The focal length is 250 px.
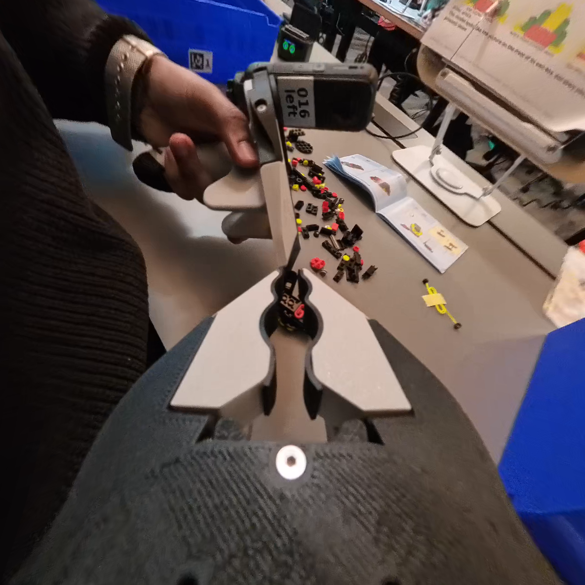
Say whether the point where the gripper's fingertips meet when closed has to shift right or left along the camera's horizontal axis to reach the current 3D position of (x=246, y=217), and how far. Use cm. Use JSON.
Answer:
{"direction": "left", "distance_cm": 3.7}

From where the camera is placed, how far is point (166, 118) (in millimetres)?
199

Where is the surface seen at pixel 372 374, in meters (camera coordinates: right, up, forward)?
(0.024, -0.024, 0.073)

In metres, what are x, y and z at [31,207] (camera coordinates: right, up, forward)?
(-0.136, 0.045, 0.128)

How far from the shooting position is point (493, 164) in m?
1.97

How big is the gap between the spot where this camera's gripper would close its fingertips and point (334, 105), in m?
0.16

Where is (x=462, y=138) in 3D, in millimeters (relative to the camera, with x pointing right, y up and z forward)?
(1239, 1122, 1784)

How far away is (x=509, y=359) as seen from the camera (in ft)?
1.00

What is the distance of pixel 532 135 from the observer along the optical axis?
334 millimetres

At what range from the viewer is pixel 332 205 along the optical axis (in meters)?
0.35

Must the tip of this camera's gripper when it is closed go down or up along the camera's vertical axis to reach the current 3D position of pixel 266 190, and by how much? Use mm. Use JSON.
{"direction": "up", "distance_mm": 49}

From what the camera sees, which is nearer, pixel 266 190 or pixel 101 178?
pixel 266 190

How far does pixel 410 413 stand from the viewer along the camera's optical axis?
6.3 centimetres

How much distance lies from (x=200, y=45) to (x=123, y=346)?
1.628 feet

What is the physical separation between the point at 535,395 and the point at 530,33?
1.517ft

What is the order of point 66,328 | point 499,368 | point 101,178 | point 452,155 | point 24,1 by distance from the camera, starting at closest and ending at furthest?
point 66,328 → point 24,1 → point 101,178 → point 499,368 → point 452,155

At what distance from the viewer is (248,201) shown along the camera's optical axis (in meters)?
0.16

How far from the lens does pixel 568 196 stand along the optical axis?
291.5 cm

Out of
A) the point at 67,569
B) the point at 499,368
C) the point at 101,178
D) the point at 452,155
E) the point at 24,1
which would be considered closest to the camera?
the point at 67,569

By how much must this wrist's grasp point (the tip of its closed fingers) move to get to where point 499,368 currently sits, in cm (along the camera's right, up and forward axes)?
(24.6, -10.5, 13.9)

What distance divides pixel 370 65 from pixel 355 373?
0.24 metres

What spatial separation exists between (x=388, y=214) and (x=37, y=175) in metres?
0.39

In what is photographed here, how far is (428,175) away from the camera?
498 mm

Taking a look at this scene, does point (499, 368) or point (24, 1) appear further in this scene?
point (499, 368)

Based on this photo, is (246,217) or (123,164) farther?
(123,164)

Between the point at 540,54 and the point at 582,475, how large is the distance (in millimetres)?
483

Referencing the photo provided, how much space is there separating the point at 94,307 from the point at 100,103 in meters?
0.18
